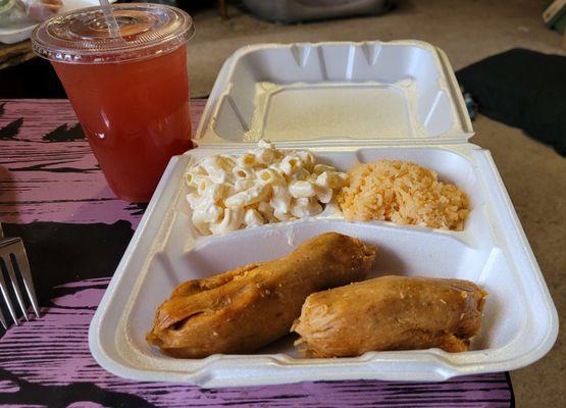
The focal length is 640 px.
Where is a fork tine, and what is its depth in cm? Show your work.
Position in the image: (27, 275)
Edges: (19, 241), (38, 317)
Span in pixels = sqrt((38 - 19)**2 + (317 - 241)**2) = 78 px
Actual span ~ 4.6 cm
Depth = focal length * actual span / span in pixels = 640 * 4.6 / 78 = 37.7 cm
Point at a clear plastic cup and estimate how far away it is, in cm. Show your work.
Position in the image: (125, 87)
Edges: (99, 7), (150, 197)
Span in pixels = sqrt((150 - 99)**2 + (197 - 7)**2) = 197 px
Actual span ~ 12.2 cm
Depth = focal length * actual span / span in pixels = 640 * 12.2 / 197 = 39.6 cm
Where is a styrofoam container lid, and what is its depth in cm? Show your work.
Position in the image: (337, 95)
Edges: (210, 99), (461, 95)
Span in pixels = sqrt((461 - 210)**2 + (99 - 95)**2) = 251 px
Actual span ~ 22.7 cm
Depth = focal length * actual span / span in pixels = 640 * 22.7 / 251 = 57.9 cm
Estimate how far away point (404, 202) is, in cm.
39.3
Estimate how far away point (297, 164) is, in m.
0.409
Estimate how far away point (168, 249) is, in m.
0.371
